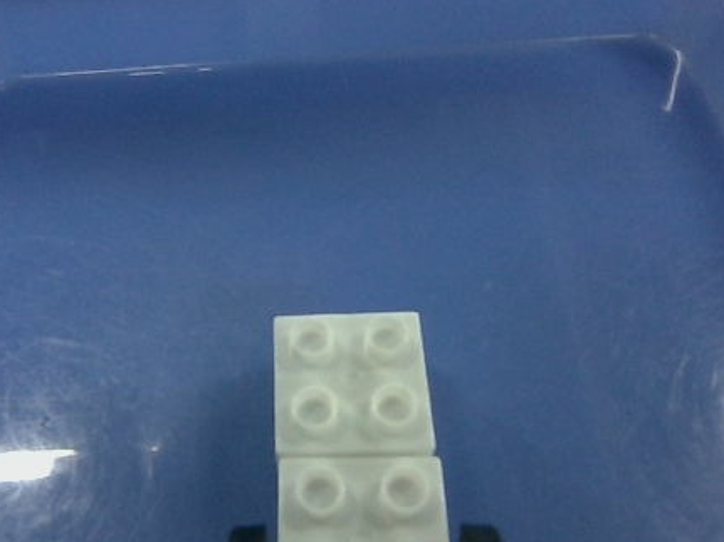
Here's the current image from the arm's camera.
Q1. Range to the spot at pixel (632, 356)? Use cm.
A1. Roughly 19.3 cm.

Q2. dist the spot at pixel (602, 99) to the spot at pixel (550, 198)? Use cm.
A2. Roughly 4.4 cm.

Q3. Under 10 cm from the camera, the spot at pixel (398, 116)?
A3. No.

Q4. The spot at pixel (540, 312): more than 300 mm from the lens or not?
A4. No.

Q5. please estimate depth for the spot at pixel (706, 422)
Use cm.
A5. Roughly 18.4 cm.

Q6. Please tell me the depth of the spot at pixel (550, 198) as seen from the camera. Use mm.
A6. Roughly 220 mm.

